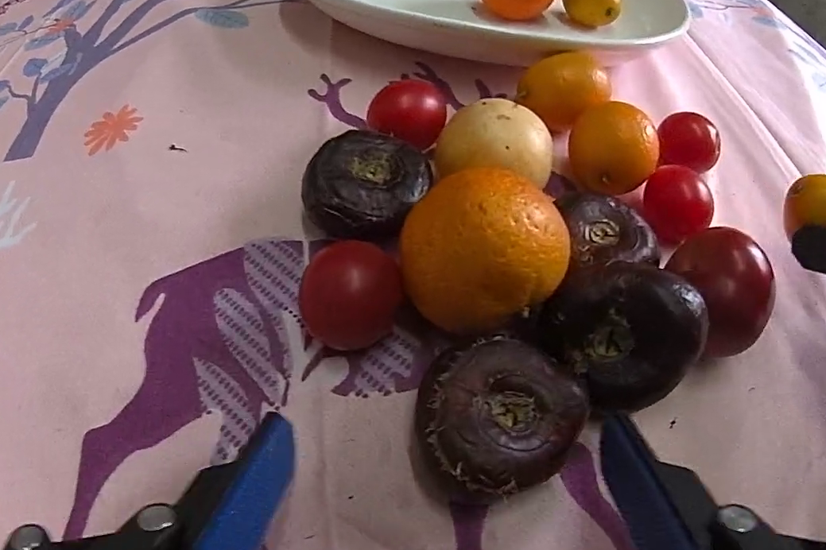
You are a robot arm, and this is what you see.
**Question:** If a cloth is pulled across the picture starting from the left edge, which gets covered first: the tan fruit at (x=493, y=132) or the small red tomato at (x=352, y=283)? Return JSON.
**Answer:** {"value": "the small red tomato"}

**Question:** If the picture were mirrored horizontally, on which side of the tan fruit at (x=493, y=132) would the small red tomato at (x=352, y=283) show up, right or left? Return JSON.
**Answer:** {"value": "right"}

